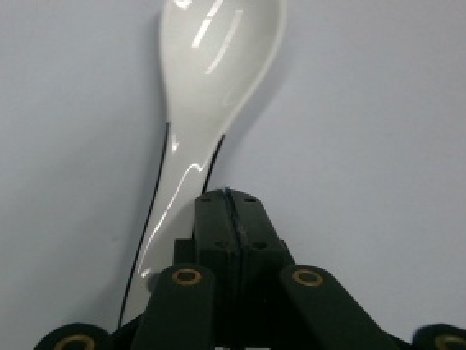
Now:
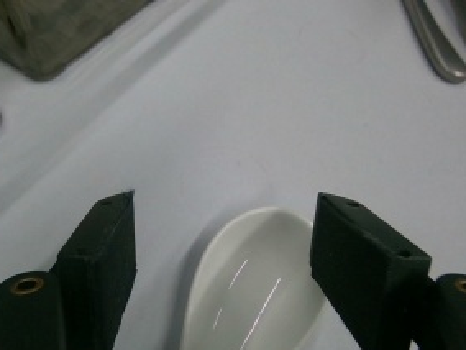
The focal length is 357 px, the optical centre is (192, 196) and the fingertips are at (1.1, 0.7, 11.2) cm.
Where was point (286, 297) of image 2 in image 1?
[252, 25]
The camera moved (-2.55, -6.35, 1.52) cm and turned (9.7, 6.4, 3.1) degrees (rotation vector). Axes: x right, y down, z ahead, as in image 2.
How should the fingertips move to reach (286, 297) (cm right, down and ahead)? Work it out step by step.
In image 1: (252, 25)
Lens distortion: small
Without the rotation = (252, 25) rotated by (-9.7, -6.4, -3.1) degrees = (202, 94)
Disparity in y = 94 - 297 = -203 px
Pixels from centre = 94 - 196 = -102 px
Depth = (focal length * move down - pixels from centre * move ahead) / disparity = (357 * (-6.35) - (-102) * 1.52) / (-203) = (-2266.95 - (-155.04)) / (-203) = -2111.91 / (-203) = 10.4 cm
Right of the camera = (x - centre x) * depth / focal length = (286 - 192) * 10.4 / 357 = 2.7 cm
Down from the camera = (y - centre y) * depth / focal length = (297 - 196) * 10.4 / 357 = 2.9 cm
From the fingertips = (right, down, depth) - fingertips = (2.7, 2.9, 10.4) - (1.1, 0.7, 11.2) = (1.6, 2.2, -0.8) cm
Between the fingers? no
